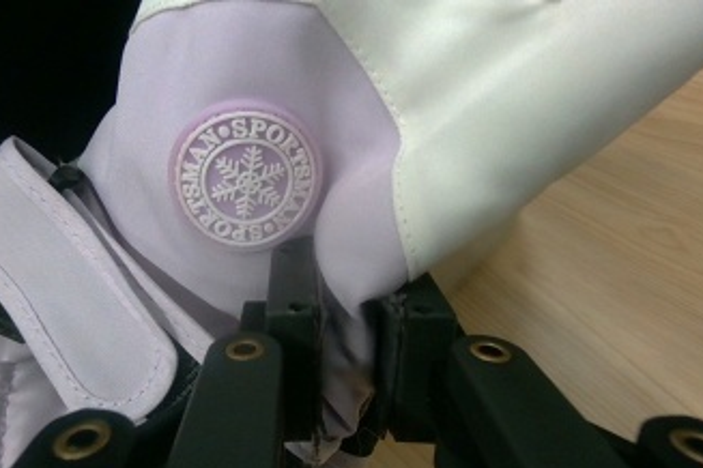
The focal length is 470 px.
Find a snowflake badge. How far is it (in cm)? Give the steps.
Location: (244, 179)
Opposite edges: (207, 118), (285, 235)
Span in pixels = sqrt((285 - 207)^2 + (235 - 118)^2) = 141 px
Actual span ≈ 2.7 cm
Depth = focal length * actual span / span in pixels = 470 * 2.7 / 141 = 9.0 cm
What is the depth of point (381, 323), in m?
0.09
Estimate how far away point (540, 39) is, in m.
0.07
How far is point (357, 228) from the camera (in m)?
0.09
